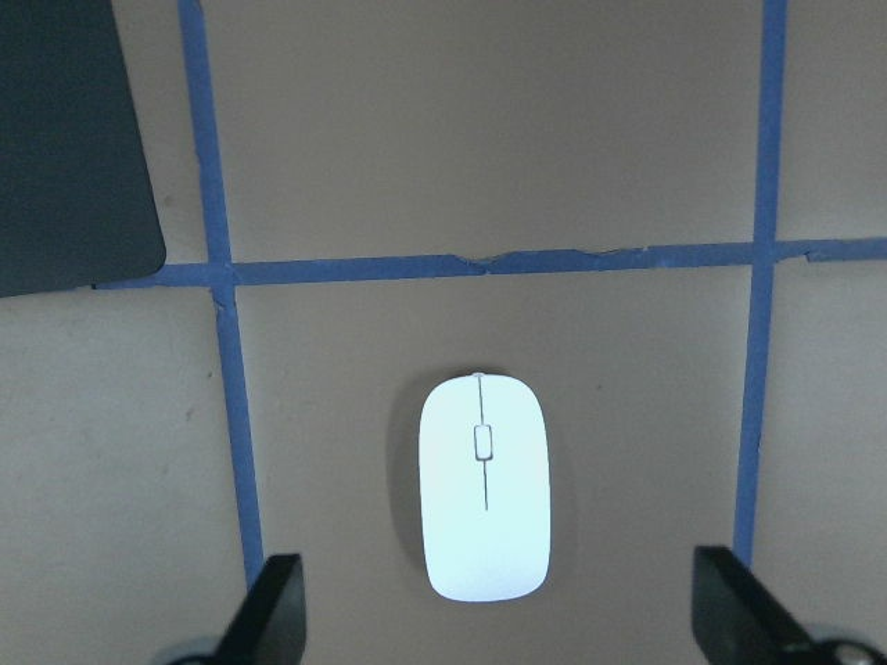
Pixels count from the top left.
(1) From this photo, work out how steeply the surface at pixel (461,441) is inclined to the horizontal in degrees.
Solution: 11°.
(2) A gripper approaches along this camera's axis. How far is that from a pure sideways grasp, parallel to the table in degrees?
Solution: 77°.
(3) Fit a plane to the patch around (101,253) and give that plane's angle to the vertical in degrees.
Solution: 89°.
